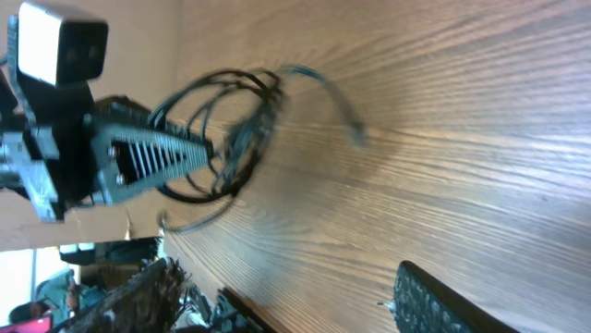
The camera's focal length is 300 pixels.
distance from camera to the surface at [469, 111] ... 309 mm
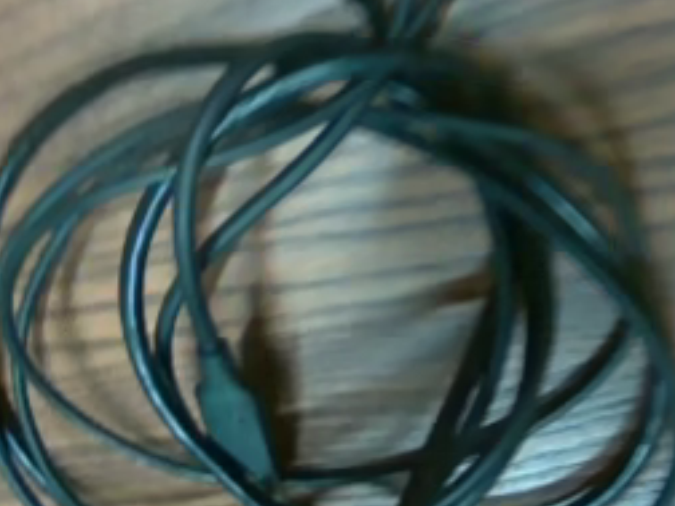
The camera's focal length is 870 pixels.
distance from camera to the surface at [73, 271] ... 211 mm
